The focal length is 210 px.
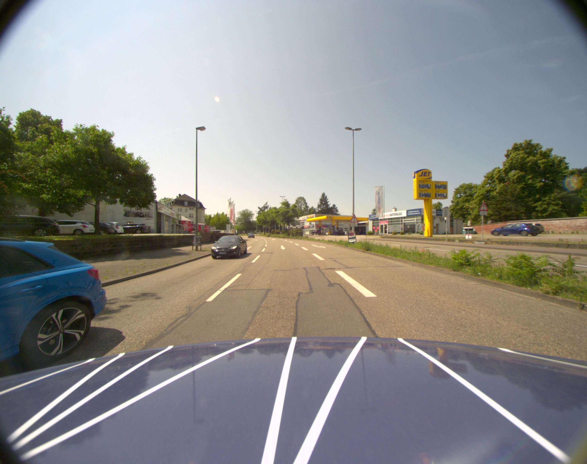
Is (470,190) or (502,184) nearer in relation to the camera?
(502,184)

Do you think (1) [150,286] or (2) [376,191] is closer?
(1) [150,286]

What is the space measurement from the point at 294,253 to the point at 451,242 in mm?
15986

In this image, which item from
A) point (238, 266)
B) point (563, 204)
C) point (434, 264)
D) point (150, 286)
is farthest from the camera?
point (563, 204)

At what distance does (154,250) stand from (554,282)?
69.4ft

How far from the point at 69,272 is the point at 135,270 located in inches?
275

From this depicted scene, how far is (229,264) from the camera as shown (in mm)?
10867

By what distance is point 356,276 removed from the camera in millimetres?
7406

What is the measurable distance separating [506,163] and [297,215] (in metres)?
44.7

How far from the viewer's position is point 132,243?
48.2ft

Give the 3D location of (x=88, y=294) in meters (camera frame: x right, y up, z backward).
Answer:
(-3.02, -0.88, -3.03)

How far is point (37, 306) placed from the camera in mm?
2407

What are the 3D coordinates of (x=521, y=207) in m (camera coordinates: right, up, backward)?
(40.73, 4.77, -36.97)

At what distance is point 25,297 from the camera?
233 centimetres

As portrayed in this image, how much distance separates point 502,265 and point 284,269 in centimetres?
708

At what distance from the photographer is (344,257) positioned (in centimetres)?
1254

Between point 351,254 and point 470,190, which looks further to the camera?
point 470,190

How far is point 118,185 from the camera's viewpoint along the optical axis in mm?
14948

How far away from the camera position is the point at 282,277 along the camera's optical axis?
296 inches

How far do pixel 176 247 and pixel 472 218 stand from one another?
78136mm

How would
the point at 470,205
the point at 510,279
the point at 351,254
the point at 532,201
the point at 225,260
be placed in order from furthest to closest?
the point at 470,205 > the point at 532,201 > the point at 351,254 > the point at 225,260 > the point at 510,279

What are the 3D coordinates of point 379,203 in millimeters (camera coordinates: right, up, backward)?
(13222, 4791, -32034)

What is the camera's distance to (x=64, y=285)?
276cm
